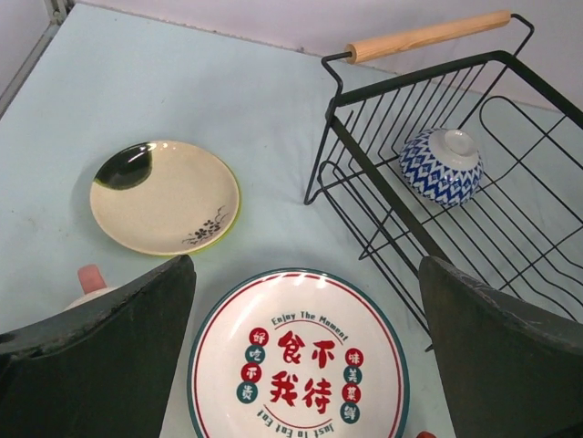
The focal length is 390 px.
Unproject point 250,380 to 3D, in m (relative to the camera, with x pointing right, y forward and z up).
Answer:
(-0.036, 0.349, -0.144)

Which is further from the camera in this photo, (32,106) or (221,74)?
(221,74)

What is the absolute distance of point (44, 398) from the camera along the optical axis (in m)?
0.069

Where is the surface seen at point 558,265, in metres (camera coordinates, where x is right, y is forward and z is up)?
(0.356, 0.500, -0.062)

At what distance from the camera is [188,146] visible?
0.470 metres

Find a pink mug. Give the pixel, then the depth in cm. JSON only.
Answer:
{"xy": [91, 282], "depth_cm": 29.8}

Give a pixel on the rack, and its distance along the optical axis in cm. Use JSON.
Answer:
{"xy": [428, 36], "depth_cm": 38.3}

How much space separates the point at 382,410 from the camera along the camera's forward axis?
0.352m

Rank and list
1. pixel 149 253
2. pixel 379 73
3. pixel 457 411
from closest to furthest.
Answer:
pixel 457 411, pixel 149 253, pixel 379 73

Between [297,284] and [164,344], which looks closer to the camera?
[164,344]

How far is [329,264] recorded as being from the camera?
17.59 inches

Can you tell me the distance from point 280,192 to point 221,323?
18.8 centimetres

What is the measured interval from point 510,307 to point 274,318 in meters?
0.310

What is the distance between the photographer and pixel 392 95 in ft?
2.059

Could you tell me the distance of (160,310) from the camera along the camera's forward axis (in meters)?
0.119

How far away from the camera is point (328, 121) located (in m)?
0.358

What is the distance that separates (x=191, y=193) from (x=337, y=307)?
20.7 centimetres

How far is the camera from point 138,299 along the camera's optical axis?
10.5 cm

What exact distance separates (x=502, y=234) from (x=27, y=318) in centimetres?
54.2
